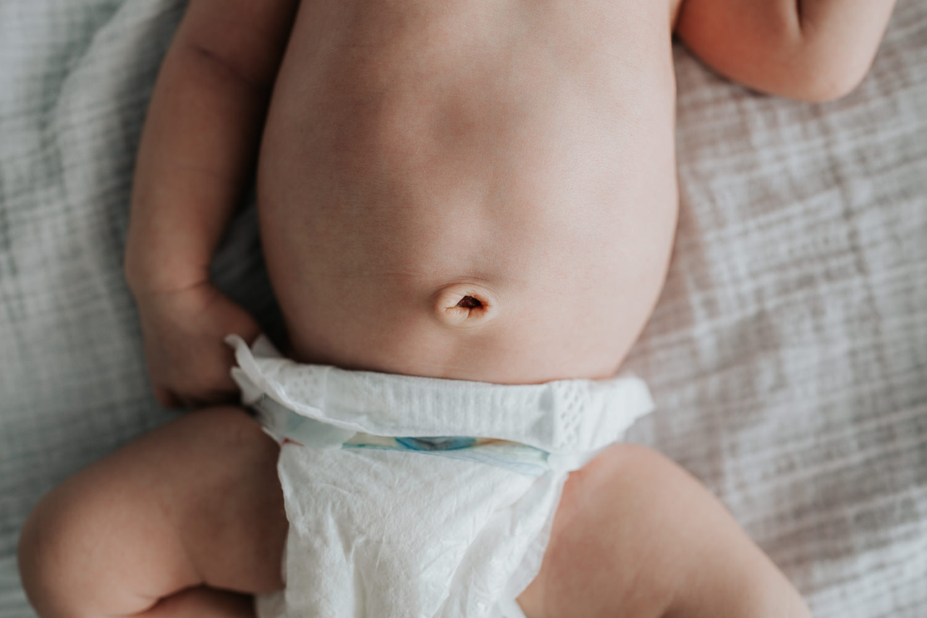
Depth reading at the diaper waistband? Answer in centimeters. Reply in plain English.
The diaper waistband sits about 28.6 cm away.
